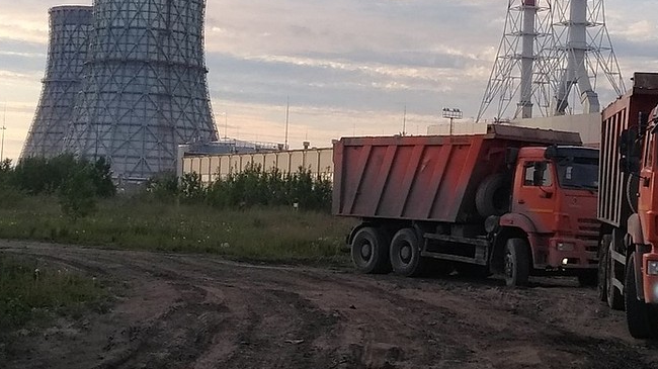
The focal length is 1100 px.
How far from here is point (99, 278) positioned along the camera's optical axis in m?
18.3

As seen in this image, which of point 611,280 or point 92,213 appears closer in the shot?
point 611,280

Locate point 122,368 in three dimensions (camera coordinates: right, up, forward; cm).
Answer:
(-184, -165, 1003)

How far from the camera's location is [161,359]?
34.6 ft

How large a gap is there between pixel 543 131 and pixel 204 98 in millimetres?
48296

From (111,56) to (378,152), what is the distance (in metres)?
42.4

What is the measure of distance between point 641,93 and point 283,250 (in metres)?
14.9

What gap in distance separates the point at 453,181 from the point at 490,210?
1032 millimetres

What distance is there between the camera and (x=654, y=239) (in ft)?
36.2

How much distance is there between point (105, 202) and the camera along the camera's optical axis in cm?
4537

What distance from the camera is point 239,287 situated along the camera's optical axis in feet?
57.3

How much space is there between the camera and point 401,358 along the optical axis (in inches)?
423

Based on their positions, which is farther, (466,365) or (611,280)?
(611,280)

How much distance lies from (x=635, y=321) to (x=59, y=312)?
674 centimetres

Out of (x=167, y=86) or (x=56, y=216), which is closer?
(x=56, y=216)

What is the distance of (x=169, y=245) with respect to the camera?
28004 mm

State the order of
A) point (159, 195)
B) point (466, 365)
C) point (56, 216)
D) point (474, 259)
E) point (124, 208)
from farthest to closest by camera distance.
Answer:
point (159, 195) → point (124, 208) → point (56, 216) → point (474, 259) → point (466, 365)

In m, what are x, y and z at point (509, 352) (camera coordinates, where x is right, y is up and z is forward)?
(1.87, -1.74, 11.25)

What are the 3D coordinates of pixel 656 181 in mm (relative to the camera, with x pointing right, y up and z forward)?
(3358, 31, 11062)

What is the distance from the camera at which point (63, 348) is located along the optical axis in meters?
11.1

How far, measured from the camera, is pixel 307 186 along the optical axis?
1760 inches

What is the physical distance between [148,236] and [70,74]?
4633cm

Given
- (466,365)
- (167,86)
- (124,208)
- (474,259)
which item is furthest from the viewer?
(167,86)
